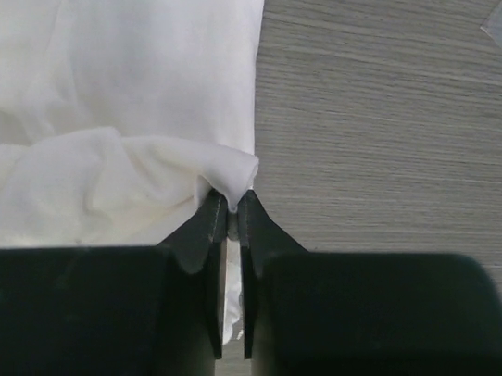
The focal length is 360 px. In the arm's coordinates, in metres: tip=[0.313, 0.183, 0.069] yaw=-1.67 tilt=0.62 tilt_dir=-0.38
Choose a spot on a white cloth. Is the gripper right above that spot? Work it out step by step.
White cloth: pixel (100, 49)
Going straight down, the gripper lands at: (233, 197)
Gap right in the image ≈ -0.053 m
Gap up in the image ≈ 0.058 m
Image right, in the arm's axes = (cos(yaw), sin(yaw)) = (cos(-1.67), sin(-1.67)) = (-0.099, -0.995)
Image up, in the arm's axes = (-sin(yaw), cos(yaw)) = (0.995, -0.099)
Move = gap right × image right + gap up × image up = -0.053 × (-0.099, -0.995) + 0.058 × (0.995, -0.099) = (0.063, 0.047) m
Goal = tip + move = (0.313, 0.183) + (0.063, 0.047) = (0.376, 0.230) m
Length of the move = √(0.063² + 0.047²) = 0.079 m
Lined up (within 0.02 m)? 0.079 ≥ 0.02, so no
